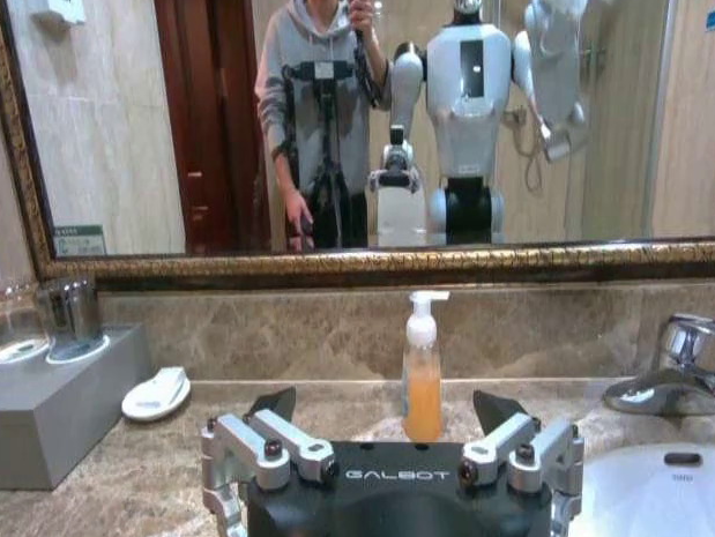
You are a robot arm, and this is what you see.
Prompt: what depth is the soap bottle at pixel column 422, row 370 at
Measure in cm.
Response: 41.1 centimeters

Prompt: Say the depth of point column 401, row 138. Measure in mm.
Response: 889 millimeters

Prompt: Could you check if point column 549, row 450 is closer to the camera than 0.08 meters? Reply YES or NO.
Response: NO

